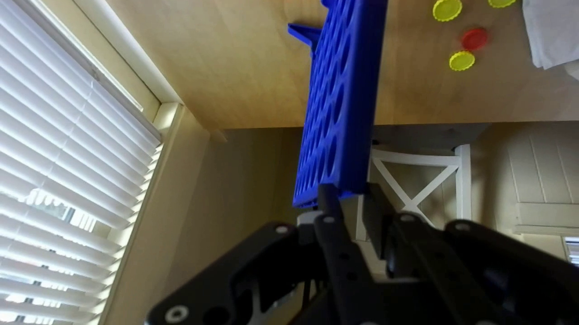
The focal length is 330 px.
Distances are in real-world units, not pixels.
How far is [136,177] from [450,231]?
59.5 centimetres

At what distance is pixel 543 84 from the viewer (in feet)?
1.64

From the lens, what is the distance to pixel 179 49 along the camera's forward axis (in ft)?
1.75

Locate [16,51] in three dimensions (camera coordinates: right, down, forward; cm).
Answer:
(-33.0, -13.6, 39.8)

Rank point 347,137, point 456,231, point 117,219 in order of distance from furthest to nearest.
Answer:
point 117,219 > point 347,137 > point 456,231

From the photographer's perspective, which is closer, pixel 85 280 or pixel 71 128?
pixel 71 128

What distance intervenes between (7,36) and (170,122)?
0.31 meters

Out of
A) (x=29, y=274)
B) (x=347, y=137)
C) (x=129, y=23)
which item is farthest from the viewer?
(x=129, y=23)

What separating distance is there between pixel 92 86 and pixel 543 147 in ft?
4.63

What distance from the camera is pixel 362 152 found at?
0.528 feet

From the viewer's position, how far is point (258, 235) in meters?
0.12

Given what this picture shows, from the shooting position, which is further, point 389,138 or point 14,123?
point 389,138

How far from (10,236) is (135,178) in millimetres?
211

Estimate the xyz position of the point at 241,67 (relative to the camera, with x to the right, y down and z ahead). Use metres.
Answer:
(-0.084, -0.163, 0.552)

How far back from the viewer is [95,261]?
53.0 centimetres

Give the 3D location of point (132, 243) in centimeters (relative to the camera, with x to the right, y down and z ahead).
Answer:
(-28.1, 14.0, 58.6)

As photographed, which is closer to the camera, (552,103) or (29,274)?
(29,274)

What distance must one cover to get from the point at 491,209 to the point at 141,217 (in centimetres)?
116.6

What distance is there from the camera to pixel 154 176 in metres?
0.64

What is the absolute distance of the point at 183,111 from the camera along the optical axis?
2.324 ft

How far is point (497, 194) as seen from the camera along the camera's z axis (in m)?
1.21

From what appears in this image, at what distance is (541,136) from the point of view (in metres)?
1.22

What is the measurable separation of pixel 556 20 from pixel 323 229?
45.4cm
